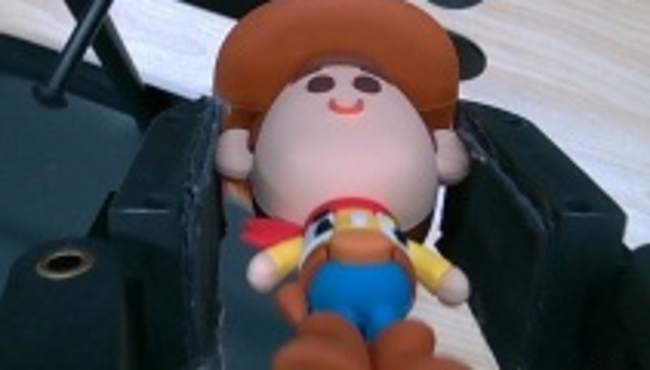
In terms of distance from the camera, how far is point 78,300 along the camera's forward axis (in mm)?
65

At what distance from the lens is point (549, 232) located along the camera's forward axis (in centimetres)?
7.5

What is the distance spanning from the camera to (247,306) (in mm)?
322

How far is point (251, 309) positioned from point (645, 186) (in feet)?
0.679

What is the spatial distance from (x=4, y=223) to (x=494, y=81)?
260mm

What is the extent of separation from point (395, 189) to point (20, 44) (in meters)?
0.293

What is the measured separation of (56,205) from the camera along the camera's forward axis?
32.6 cm

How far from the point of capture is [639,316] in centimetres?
6.9

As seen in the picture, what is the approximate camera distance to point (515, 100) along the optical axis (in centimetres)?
35.5

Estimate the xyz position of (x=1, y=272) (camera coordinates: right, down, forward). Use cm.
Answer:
(-15.7, 4.3, 31.9)

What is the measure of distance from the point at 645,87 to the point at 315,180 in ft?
1.075

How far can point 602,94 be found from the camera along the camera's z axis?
1.177ft

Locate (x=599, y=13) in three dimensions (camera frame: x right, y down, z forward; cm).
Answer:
(14.9, -9.4, 36.9)

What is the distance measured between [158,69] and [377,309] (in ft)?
0.970

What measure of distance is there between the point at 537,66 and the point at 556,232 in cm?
30.7

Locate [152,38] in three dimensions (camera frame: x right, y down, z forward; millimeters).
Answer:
(-93, -79, 352)

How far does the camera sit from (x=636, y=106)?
0.358m

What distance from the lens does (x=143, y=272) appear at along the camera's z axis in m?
0.076
